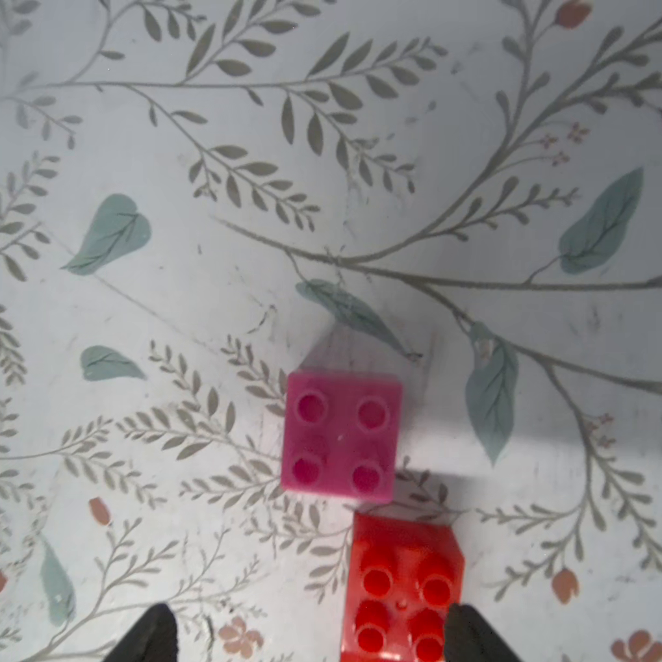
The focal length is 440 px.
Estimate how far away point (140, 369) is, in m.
0.15
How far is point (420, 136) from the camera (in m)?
0.13
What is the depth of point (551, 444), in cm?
13.3
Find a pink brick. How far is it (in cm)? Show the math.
Pixel: (341, 429)
Edges: (335, 496), (346, 373)
Size in pixels = sqrt((346 - 335)^2 + (496 - 373)^2) = 123 px
True size ≈ 3.2 cm
Distance = focal length * true size / size in pixels = 440 * 3.2 / 123 = 11.4 cm
